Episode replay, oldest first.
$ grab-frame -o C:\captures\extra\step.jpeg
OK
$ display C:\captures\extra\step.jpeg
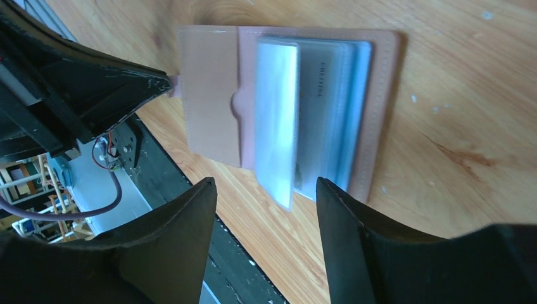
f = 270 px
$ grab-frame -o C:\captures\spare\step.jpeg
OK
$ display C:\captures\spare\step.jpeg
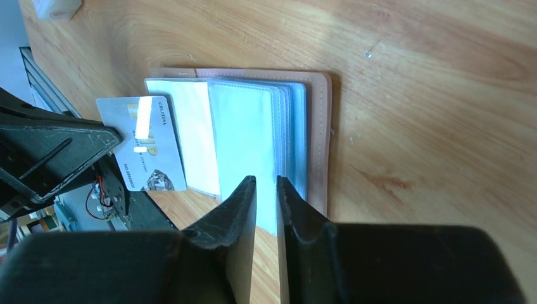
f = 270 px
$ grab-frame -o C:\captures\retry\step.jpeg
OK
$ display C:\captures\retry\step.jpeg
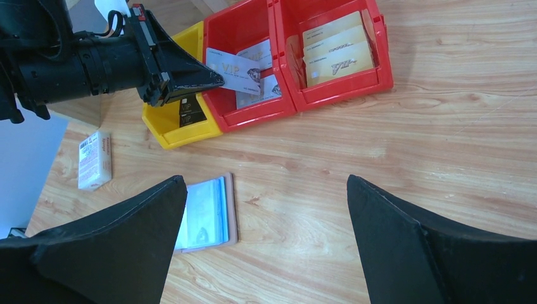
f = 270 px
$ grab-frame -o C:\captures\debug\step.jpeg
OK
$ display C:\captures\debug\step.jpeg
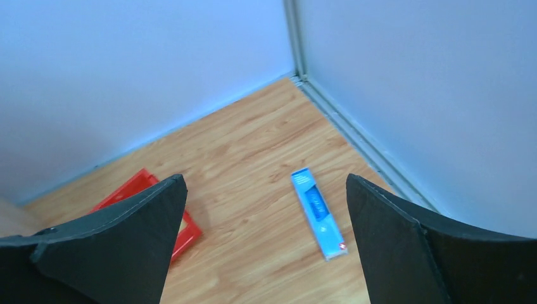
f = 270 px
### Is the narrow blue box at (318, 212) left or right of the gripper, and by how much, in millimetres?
Right: 95 millimetres

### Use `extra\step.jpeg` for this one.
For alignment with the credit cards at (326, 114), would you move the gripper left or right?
Right

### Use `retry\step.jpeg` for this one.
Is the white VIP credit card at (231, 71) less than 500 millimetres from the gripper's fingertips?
Yes

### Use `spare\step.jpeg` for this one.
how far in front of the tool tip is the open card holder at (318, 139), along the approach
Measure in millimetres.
13 millimetres

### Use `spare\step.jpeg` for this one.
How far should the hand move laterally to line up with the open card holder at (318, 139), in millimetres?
Right: 33 millimetres

